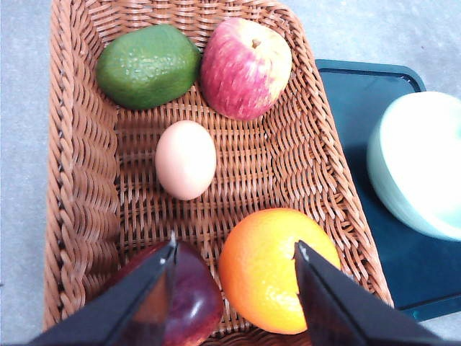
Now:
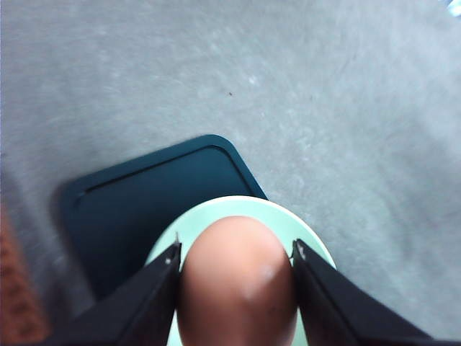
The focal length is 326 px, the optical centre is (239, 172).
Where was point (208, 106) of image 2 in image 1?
[405, 49]
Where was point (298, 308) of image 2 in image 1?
on the gripper
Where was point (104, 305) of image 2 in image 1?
on the gripper
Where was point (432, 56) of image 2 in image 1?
out of view
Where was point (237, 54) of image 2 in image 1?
[431, 21]
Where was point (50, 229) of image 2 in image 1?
hidden
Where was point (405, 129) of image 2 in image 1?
out of view
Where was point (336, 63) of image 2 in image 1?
out of view
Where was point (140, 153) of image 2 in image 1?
[354, 61]
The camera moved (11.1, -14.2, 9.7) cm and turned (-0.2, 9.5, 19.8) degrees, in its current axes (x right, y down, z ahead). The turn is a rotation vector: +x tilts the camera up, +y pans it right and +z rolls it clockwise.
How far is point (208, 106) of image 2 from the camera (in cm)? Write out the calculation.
In image 1: (405, 49)
Lens distortion: small
Corrected for the turn = (405, 49) rotated by (0.2, -9.5, -19.8) degrees = (295, 17)
Disparity in y = 17 - 106 = -89 px
Pixels from centre = 17 - 172 = -155 px
Depth = (focal length × move down - pixels from centre × move ahead) / disparity = (326 × (-14.2) - (-155) × 9.7) / (-89) = (-4629.2 - (-1503.5)) / (-89) = -3125.7 / (-89) = 35.1 cm
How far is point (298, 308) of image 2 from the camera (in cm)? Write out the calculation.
In image 1: it moves with the camera, so can't triangulate
Estimated depth ≈ 11.4 cm
